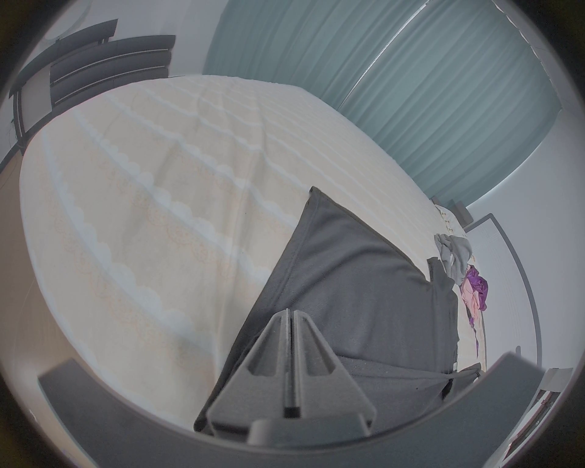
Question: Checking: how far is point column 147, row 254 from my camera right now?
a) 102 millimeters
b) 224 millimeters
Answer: a) 102 millimeters

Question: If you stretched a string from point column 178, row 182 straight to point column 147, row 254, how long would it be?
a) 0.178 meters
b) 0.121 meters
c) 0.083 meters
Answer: c) 0.083 meters

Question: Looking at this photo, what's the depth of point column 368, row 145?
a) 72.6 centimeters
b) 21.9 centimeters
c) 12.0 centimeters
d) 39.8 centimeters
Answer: a) 72.6 centimeters

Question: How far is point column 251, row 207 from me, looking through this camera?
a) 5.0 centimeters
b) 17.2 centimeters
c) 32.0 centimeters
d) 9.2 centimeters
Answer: b) 17.2 centimeters

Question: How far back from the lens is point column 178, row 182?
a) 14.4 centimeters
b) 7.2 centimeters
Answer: a) 14.4 centimeters

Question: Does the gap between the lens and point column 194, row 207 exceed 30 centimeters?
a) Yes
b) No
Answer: b) No

